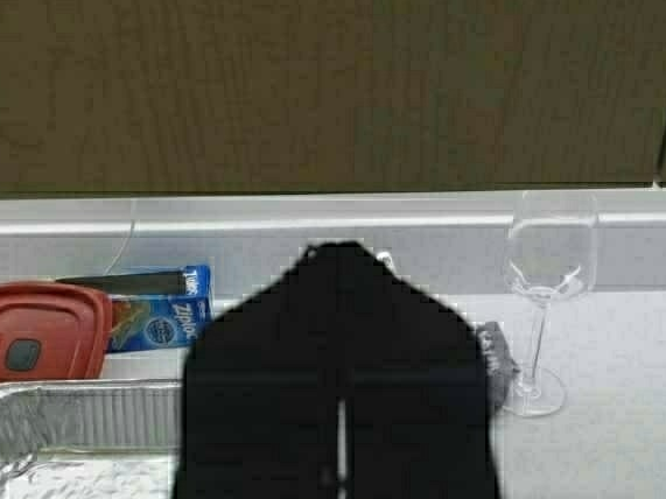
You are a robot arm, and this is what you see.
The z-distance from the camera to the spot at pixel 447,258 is 749 millimeters.
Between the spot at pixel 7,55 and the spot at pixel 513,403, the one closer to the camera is the spot at pixel 7,55.
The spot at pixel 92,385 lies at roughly 607 millimeters from the camera.
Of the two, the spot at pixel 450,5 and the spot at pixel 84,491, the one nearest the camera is the spot at pixel 450,5.
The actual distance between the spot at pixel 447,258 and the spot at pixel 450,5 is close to 443 millimeters.
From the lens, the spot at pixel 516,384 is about 638 millimeters away.
